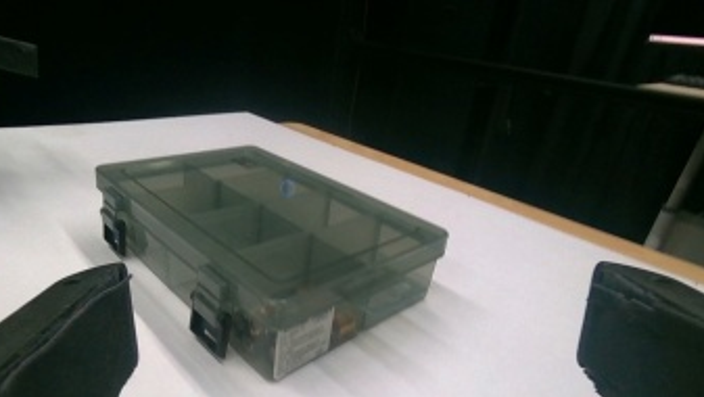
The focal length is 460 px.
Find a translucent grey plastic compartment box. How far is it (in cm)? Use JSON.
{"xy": [291, 260], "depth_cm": 22.3}
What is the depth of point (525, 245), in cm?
37.6
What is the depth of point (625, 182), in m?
1.74
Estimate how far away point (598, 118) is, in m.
1.74
